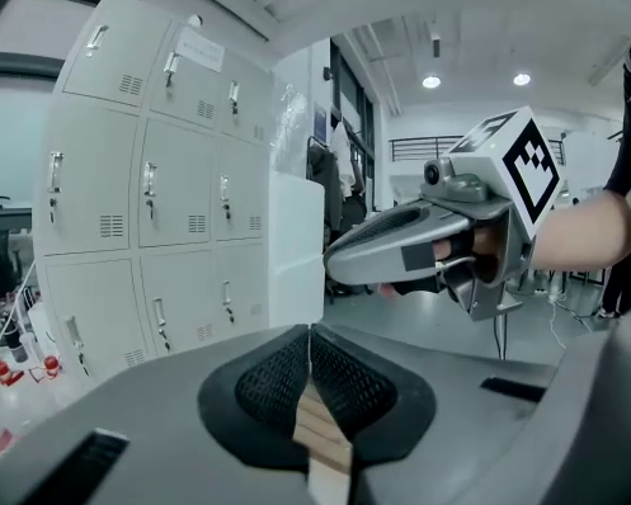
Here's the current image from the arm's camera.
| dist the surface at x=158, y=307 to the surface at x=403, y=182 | 6.83 m. |
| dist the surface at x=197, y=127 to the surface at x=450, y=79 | 6.36 m. |
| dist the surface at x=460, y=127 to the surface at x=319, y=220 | 6.24 m. |
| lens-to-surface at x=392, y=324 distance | 1.49 m. |
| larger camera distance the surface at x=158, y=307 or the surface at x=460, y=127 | The surface at x=460, y=127. |
